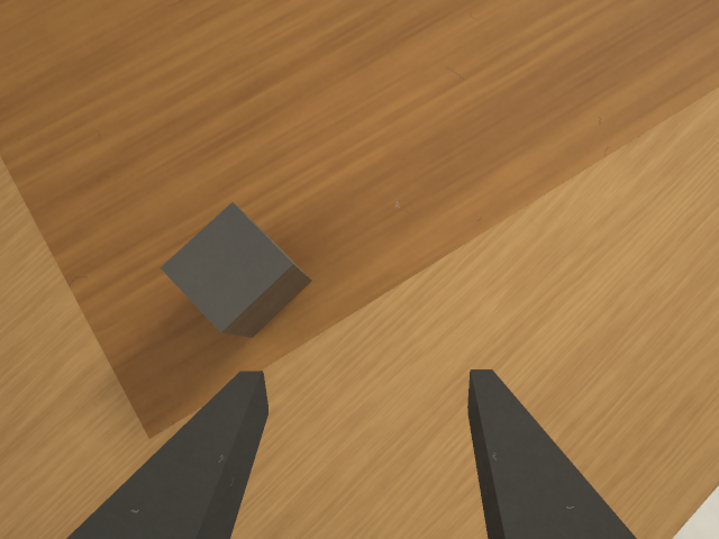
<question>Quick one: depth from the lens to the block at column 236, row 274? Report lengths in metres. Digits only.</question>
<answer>0.215</answer>
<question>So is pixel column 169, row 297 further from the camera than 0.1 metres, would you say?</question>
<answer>yep</answer>
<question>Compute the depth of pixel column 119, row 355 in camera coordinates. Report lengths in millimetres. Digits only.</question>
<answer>258</answer>
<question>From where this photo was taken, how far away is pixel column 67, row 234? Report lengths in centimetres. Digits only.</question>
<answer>27.1</answer>
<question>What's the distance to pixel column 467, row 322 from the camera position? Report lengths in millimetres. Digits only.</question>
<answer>247</answer>
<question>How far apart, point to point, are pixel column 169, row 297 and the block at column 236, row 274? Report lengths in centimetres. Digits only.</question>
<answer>6.3</answer>
